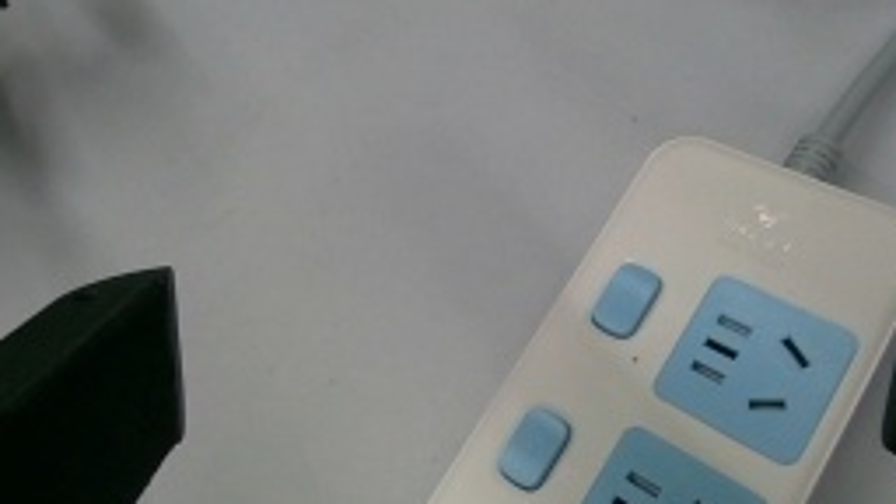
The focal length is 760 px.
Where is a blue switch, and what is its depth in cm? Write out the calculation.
Position in the image: (624, 299)
Edge pixels: (605, 333), (646, 267)
Apparent size = sqrt((646 - 605)**2 + (333 - 267)**2) = 78 px
Actual size ~ 1.9 cm
Distance from the camera = focal length * actual size / apparent size = 760 * 1.9 / 78 = 18.5 cm
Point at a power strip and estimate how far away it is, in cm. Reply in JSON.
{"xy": [659, 449], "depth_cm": 16.9}
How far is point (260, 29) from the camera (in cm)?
32.2
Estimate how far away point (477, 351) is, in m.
0.225
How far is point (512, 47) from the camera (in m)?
0.273
